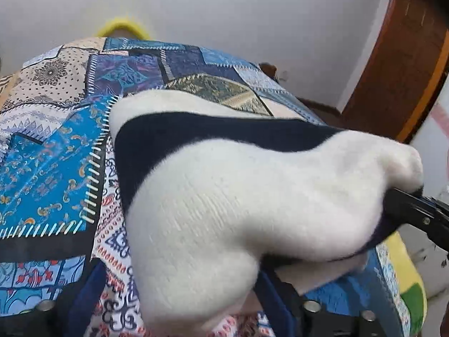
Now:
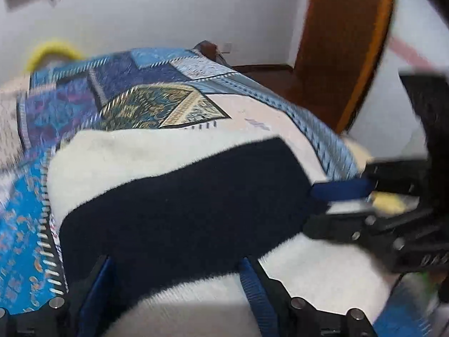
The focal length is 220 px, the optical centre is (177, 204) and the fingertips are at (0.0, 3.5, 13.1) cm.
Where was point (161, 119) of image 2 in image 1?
[220, 99]
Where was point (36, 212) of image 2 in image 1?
[93, 134]
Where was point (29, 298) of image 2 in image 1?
[62, 195]
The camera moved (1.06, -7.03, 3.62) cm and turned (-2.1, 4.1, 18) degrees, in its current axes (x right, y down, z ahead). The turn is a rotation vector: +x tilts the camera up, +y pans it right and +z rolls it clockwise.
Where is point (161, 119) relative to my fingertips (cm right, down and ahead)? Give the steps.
Match in image 1: (220, 99)
Lens distortion: too large to triangulate
Depth by eye: about 26.1 cm
Right of the camera: about -2.1 cm
Down from the camera: about -10.7 cm
Offset = (right, down, depth) - fingertips = (-2.1, -10.7, 26.1) - (0.0, 3.5, 13.1) = (-2.1, -14.2, 13.0) cm
Would closing now pinch that exact spot? no
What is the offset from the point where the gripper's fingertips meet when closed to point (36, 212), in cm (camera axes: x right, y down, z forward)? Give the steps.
Match in image 1: (93, 134)
Lens distortion: too large to triangulate
Depth by eye: about 22.2 cm
Right of the camera: about -16.8 cm
Down from the camera: about 1.0 cm
Offset = (right, down, depth) - fingertips = (-16.8, 1.0, 22.2) - (0.0, 3.5, 13.1) = (-16.8, -2.5, 9.1) cm
Would closing now pinch that exact spot? no
